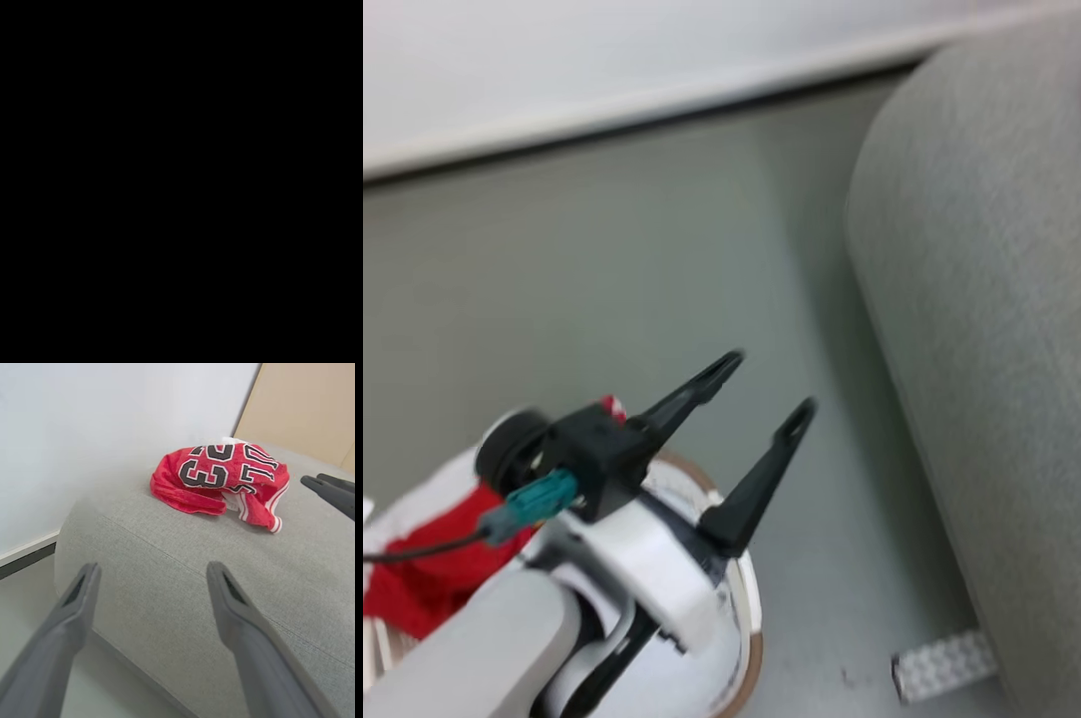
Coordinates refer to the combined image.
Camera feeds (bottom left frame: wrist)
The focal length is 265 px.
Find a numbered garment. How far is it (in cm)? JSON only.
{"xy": [222, 477], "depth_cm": 41.0}
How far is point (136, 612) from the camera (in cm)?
41.1
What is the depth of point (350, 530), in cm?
49.3
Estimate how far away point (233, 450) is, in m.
0.400
